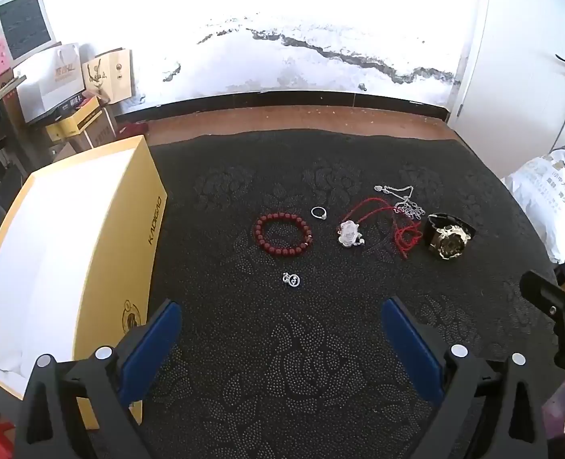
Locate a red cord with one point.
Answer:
(408, 237)

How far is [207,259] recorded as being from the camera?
27.4 centimetres

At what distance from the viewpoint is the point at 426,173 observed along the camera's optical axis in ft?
1.248

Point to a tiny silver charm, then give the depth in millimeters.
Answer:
(291, 279), 259 millimeters

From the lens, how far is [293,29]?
1.073 m

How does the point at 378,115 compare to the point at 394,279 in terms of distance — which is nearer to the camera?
the point at 394,279

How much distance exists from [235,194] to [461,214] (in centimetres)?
35.9

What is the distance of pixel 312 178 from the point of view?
35.9 centimetres

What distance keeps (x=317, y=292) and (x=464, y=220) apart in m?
0.274

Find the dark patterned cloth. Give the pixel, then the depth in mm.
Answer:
(278,372), 201 mm

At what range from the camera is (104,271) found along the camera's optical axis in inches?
6.26

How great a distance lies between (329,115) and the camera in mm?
1398

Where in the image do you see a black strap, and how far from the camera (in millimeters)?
[433, 229], 264 millimeters

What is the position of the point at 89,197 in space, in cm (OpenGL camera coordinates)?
(-20.7, 3.5, -20.3)

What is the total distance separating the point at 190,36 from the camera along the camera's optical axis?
102.7 cm

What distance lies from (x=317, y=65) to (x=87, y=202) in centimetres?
151.1

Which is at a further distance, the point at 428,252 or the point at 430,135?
the point at 430,135

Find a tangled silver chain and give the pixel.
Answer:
[402, 200]

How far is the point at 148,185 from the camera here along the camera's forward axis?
26.2cm

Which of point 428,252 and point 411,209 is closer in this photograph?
point 428,252

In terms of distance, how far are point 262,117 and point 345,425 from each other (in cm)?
149.1

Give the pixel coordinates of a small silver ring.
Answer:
[318, 212]

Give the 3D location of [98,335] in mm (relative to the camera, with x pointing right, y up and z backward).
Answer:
(-136, -78, -132)
